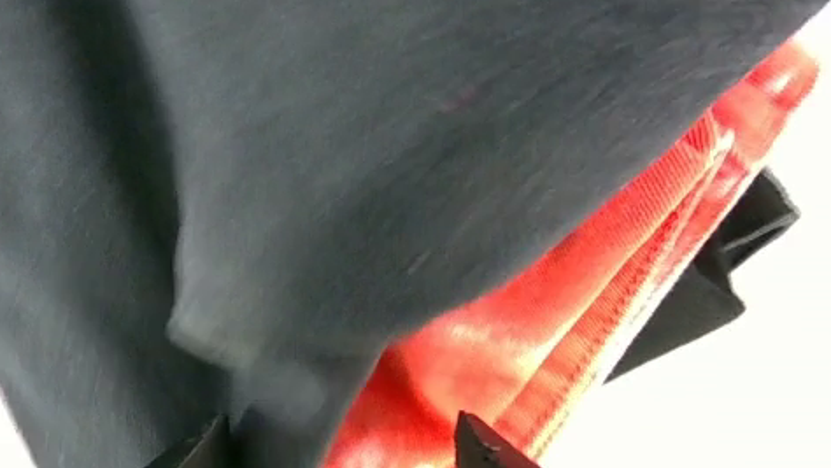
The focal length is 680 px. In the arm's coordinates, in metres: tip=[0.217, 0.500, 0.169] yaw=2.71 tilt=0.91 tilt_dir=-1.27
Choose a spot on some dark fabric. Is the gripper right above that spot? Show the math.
Dark fabric: at (705, 304)
Where the gripper would land: (410, 393)
Gap right in the picture ≈ 0.050 m
Gap up in the picture ≈ 0.019 m
Picture right, in the arm's axes = (cos(yaw), sin(yaw)) = (cos(2.71), sin(2.71)) = (-0.908, 0.418)
Picture up, in the arm's axes = (-sin(yaw), cos(yaw)) = (-0.418, -0.908)
Move = gap right × picture right + gap up × picture up = 0.050 × (-0.908, 0.418) + 0.019 × (-0.418, -0.908) = (-0.053, 0.004) m
Target = tip + move = (0.217, 0.500) + (-0.053, 0.004) = (0.164, 0.504) m
Length of the move = √((-0.053)² + 0.004²) = 0.053 m
Lined up (within 0.02 m)? 0.053 ≥ 0.02, so no
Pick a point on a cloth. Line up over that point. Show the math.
Cloth: at (225, 146)
Where the gripper would land: (410, 393)
Gap right in the picture ≈ -0.011 m
Gap up in the picture ≈ 0.059 m
Picture right, in the arm's axes = (cos(yaw), sin(yaw)) = (cos(2.71), sin(2.71)) = (-0.908, 0.418)
Picture up, in the arm's axes = (-sin(yaw), cos(yaw)) = (-0.418, -0.908)
Move = gap right × picture right + gap up × picture up = -0.011 × (-0.908, 0.418) + 0.059 × (-0.418, -0.908) = (-0.015, -0.058) m
Target = tip + move = (0.217, 0.500) + (-0.015, -0.058) = (0.202, 0.442) m
Length of the move = √((-0.015)² + (-0.058)²) = 0.060 m
Lined up before the move (within 0.02 m)? 0.060 ≥ 0.02, so no
